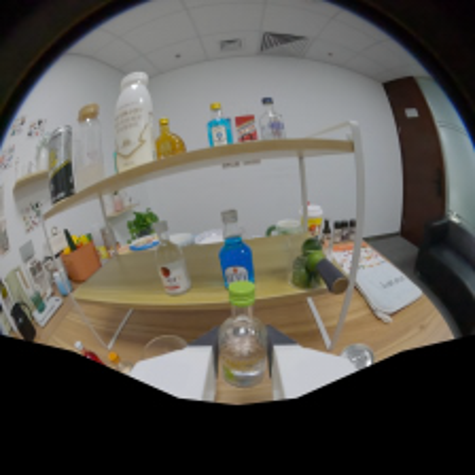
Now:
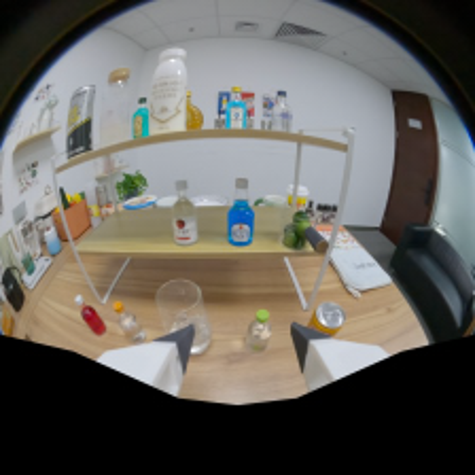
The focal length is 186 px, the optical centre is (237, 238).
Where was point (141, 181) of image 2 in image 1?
[152, 219]
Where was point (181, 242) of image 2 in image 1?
[171, 292]
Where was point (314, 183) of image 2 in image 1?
[329, 199]
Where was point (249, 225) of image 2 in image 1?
[245, 267]
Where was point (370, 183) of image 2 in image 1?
[383, 188]
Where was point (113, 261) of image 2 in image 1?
[117, 306]
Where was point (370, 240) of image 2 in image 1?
[392, 247]
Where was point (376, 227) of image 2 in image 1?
[397, 233]
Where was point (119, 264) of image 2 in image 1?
[127, 307]
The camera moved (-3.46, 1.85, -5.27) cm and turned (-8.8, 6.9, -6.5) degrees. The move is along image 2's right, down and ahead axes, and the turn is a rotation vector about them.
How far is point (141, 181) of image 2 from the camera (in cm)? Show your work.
Match in image 1: (152, 219)
Lens distortion: too large to triangulate
Depth by eye: about 132.4 cm
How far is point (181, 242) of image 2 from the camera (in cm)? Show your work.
Match in image 1: (171, 292)
Lens distortion: too large to triangulate
Depth by eye: about 27.8 cm
